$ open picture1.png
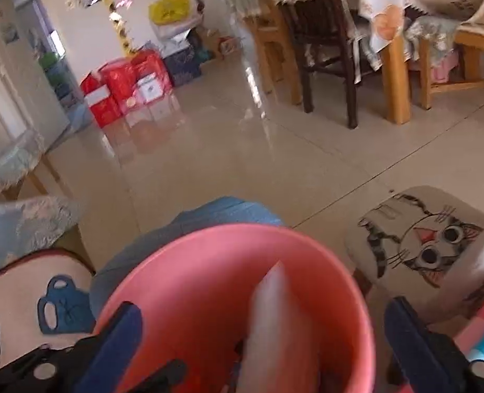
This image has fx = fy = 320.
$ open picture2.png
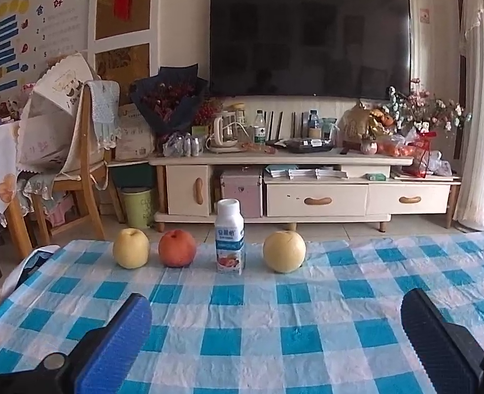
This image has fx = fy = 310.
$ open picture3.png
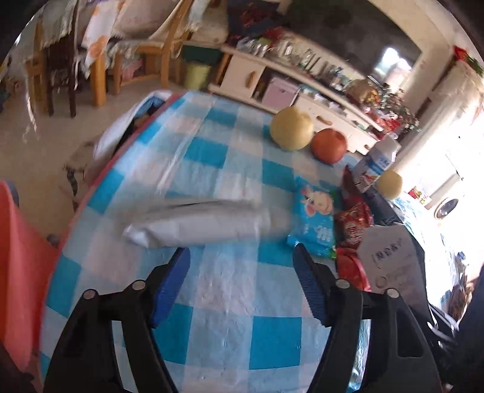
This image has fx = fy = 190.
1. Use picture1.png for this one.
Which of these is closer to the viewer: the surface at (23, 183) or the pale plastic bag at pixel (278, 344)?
The pale plastic bag at pixel (278, 344).
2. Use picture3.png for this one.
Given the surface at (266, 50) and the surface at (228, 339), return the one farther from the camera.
The surface at (266, 50).
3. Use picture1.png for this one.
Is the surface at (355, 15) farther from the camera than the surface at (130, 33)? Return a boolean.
False
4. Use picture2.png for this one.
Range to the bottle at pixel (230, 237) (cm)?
55 cm.
